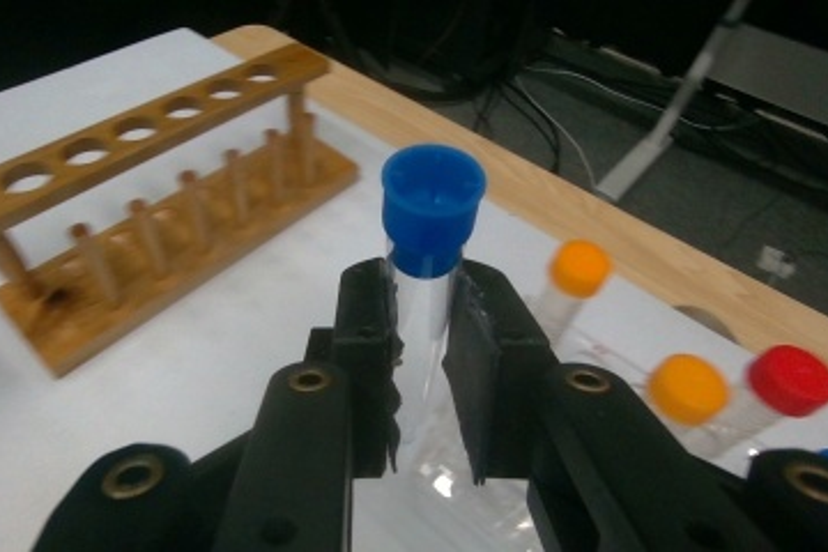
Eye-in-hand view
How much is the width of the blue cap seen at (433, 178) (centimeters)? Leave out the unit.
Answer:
1.2
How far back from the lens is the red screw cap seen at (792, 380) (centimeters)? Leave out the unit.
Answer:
15.2
